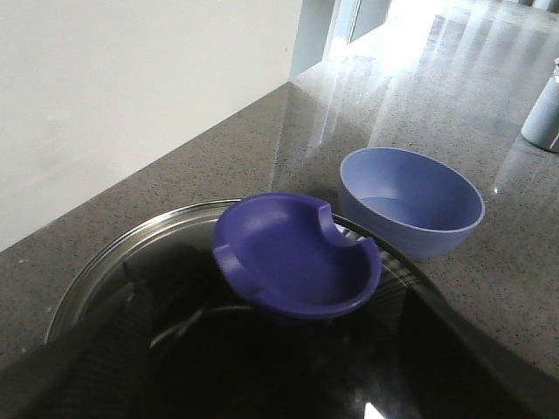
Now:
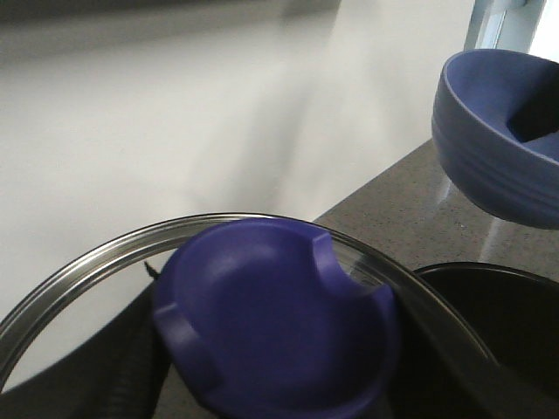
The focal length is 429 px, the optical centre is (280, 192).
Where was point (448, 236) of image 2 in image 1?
[278, 187]
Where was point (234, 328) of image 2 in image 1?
moved
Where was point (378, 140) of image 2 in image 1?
[208, 84]
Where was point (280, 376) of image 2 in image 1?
moved
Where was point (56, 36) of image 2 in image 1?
out of view
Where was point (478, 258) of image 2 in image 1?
hidden
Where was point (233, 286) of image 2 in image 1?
moved
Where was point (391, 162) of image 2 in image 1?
[229, 111]
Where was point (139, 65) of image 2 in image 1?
out of view
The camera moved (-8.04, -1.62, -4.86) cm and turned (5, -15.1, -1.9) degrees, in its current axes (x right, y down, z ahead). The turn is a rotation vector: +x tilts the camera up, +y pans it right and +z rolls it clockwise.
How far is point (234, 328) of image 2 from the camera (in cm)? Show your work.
Same point in image 1: it moved, so can't triangulate
Depth by eye ≈ 11.0 cm
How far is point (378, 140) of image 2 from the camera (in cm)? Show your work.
Same point in image 1: (208, 84)
Lens distortion: small
Without the rotation = (208, 84) rotated by (-5, 15.1, 1.9) degrees = (325, 124)
Shift in x = 325 - 378 = -53 px
Pixels from centre = 325 - 280 = 45 px
Depth = (focal length × move right - pixels from centre × move ahead) / shift = (429 × (-8.04) - 45 × (-4.86)) / (-53) = (-3449.16 - (-218.7)) / (-53) = -3230.46 / (-53) = 61.0 cm
